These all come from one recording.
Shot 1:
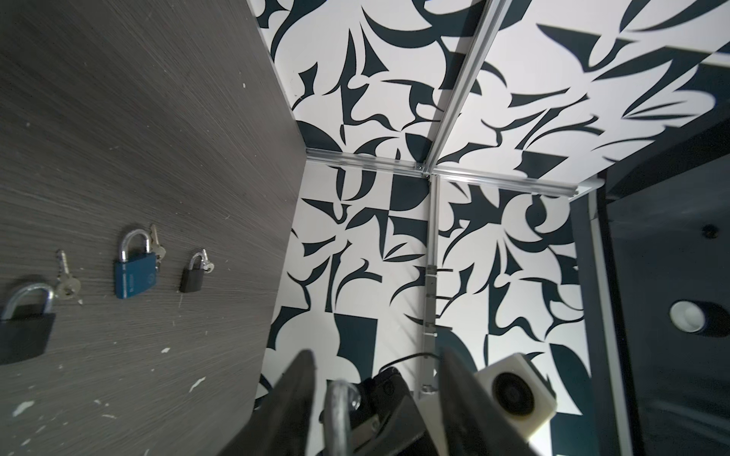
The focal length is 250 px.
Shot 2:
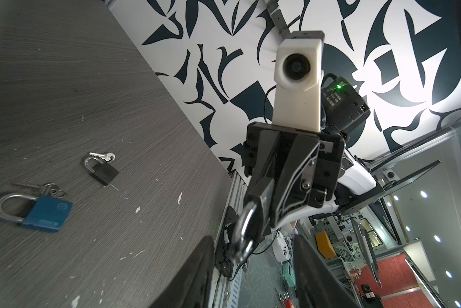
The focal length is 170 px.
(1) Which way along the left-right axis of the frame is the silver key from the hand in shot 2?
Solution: Left
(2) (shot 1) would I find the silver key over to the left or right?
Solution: Left
